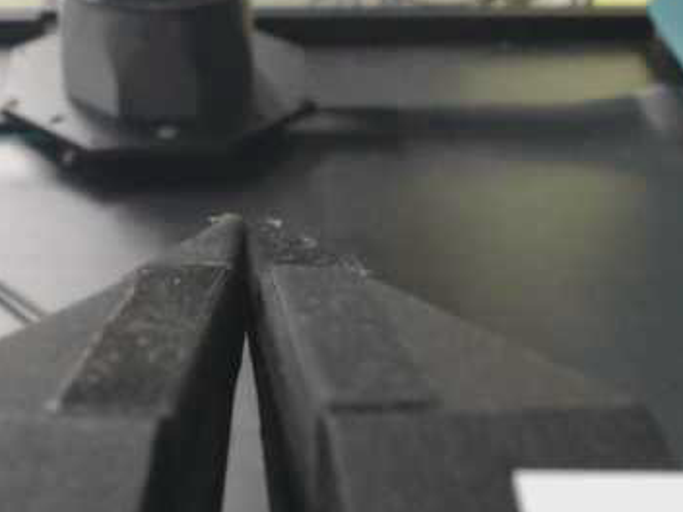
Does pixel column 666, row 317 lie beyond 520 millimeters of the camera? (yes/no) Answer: yes
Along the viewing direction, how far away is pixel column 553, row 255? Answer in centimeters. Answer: ~71.0 centimeters
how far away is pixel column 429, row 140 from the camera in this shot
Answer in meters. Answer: ~0.819 meters
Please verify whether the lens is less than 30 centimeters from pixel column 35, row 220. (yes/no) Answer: no
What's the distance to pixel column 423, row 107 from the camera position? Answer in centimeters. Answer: ~86.1 centimeters
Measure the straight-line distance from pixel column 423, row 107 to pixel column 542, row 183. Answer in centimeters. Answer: ~12.0 centimeters
